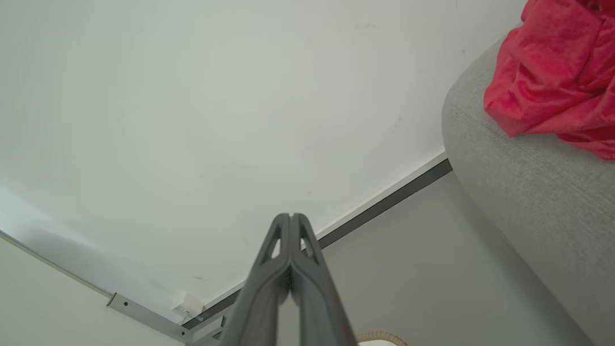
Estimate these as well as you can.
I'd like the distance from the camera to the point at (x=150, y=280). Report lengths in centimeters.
96.8 centimeters.

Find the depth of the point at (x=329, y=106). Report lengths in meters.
0.676 meters.

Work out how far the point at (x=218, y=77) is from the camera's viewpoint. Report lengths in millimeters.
637 millimeters.

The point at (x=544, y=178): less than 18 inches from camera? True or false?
True.

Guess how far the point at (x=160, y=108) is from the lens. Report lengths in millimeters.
665 millimeters.

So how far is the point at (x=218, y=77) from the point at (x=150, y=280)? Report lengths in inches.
31.2 inches.

